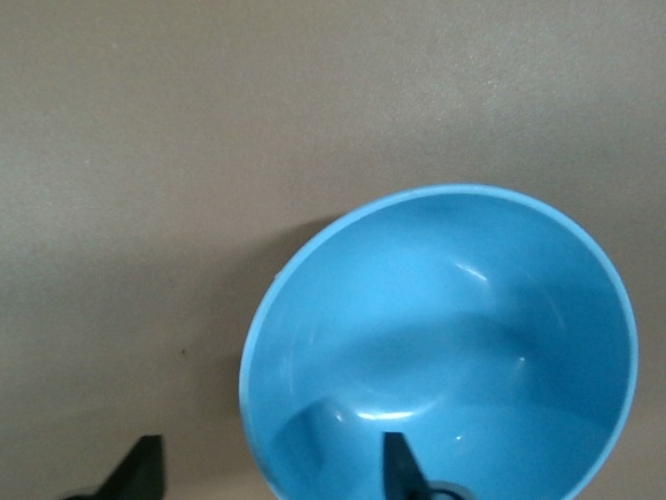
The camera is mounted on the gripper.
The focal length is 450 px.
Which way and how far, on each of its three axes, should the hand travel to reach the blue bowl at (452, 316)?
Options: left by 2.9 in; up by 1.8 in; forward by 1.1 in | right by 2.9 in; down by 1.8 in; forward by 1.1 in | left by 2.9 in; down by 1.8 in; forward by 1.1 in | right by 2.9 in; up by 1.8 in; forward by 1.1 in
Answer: right by 2.9 in; up by 1.8 in; forward by 1.1 in
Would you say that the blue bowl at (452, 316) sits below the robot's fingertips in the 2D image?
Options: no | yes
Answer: no
